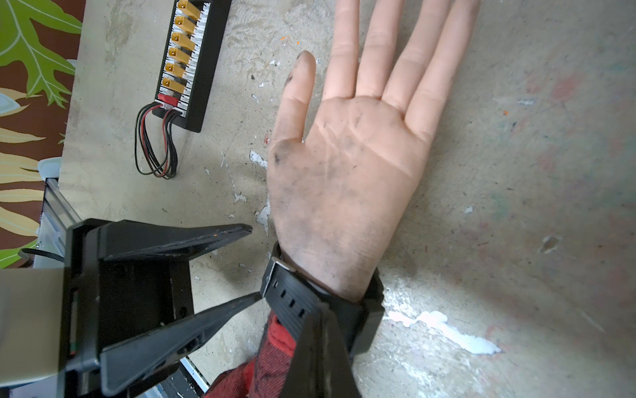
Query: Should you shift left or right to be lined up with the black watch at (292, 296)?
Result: left
